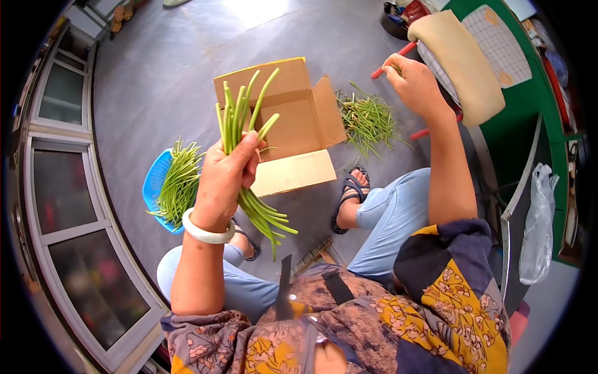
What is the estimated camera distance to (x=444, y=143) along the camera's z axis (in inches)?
8.11

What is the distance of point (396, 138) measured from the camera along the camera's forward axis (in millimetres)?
711

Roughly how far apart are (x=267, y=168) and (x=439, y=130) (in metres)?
0.528

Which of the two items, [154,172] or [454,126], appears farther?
[154,172]

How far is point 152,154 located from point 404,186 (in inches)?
37.90

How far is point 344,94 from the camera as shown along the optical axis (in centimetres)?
70.6

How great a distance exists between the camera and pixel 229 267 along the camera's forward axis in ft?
1.181

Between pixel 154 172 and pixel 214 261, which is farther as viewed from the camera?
pixel 154 172

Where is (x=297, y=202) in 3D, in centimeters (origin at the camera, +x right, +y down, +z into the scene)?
(0.1, 7.8, 73.5)

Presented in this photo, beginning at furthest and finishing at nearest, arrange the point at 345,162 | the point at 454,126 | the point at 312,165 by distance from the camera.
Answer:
the point at 345,162, the point at 312,165, the point at 454,126

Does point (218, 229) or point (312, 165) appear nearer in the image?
point (218, 229)

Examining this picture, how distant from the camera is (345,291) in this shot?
26.7cm

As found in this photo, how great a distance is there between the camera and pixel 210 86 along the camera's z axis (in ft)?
2.304

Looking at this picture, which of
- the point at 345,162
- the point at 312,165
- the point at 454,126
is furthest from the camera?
the point at 345,162

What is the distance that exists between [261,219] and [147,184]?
0.653 m

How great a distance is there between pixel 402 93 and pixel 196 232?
34.4 cm

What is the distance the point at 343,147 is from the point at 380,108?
23.7 centimetres

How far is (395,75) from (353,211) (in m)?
0.447

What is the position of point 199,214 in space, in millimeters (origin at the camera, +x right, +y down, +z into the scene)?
(-121, 40, 212)

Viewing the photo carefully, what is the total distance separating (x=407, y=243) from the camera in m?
0.271

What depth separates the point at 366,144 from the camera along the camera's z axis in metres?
0.708

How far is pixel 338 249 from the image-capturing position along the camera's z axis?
29.06 inches

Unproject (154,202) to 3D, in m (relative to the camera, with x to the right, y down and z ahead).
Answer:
(-0.606, 0.083, 0.641)
